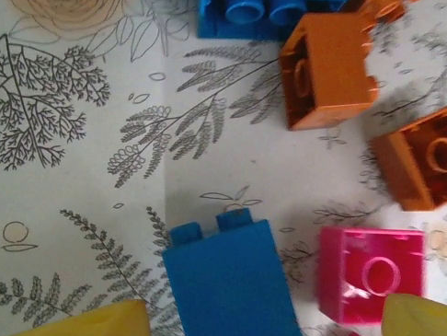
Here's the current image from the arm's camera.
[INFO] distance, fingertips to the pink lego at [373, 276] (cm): 5
